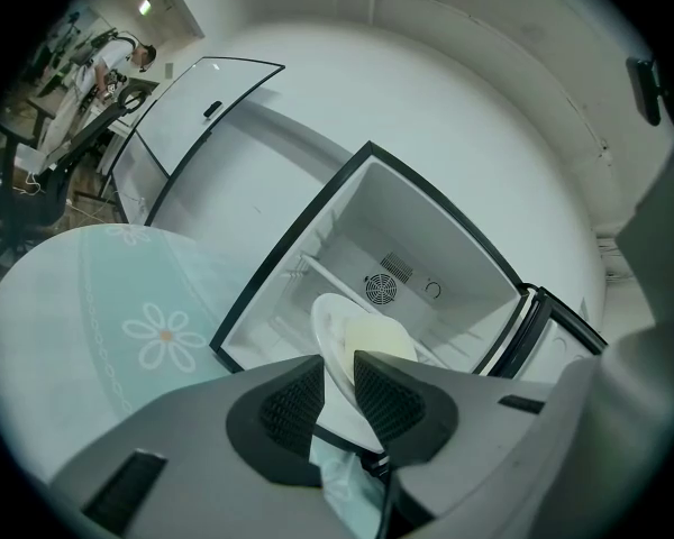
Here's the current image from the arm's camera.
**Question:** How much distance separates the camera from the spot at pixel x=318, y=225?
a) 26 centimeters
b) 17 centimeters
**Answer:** a

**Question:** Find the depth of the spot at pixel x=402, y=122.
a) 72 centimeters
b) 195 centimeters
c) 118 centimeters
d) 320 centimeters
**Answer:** a

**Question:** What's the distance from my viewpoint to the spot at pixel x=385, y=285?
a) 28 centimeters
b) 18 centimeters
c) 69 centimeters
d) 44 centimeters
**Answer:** d

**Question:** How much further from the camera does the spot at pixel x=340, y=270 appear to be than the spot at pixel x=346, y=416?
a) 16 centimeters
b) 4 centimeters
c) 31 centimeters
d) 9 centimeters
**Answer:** a

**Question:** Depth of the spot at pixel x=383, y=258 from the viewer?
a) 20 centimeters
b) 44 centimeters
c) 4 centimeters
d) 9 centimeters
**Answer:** b

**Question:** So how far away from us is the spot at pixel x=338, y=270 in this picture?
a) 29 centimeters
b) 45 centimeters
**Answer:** b

